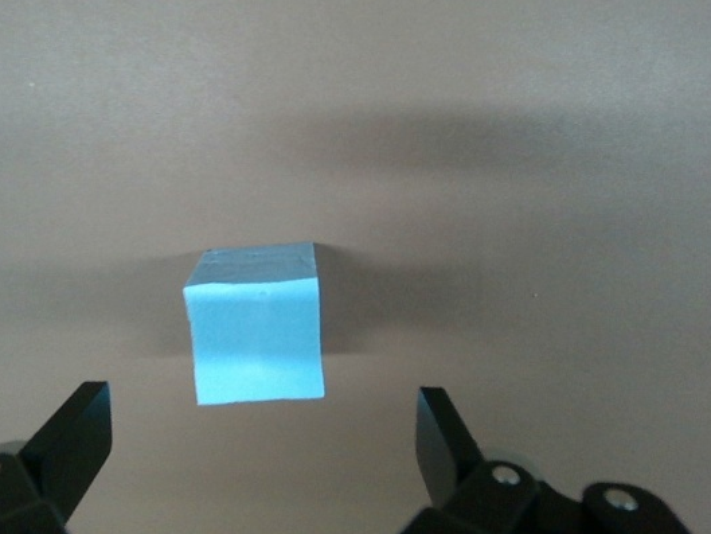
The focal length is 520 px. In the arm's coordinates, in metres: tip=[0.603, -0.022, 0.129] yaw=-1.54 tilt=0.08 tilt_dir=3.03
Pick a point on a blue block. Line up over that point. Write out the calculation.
Blue block: at (253, 297)
Going straight down, the gripper lands at: (276, 331)
Offset right in the picture ≈ -0.011 m
Offset up in the picture ≈ 0.016 m
Picture right, in the arm's axes = (cos(yaw), sin(yaw)) = (cos(-1.54), sin(-1.54)) = (0.031, -1.000)
Picture up, in the arm's axes = (-sin(yaw), cos(yaw)) = (1.000, 0.031)
Move = offset right × picture right + offset up × picture up = -0.011 × (0.031, -1.000) + 0.016 × (1.000, 0.031) = (0.016, 0.011) m
Target = tip + move = (0.603, -0.022) + (0.016, 0.011) = (0.619, -0.011) m
Length of the move = √(0.016² + 0.011²) = 0.019 m
Lined up before the move (within 0.02 m)? 0.019 < 0.02, so yes
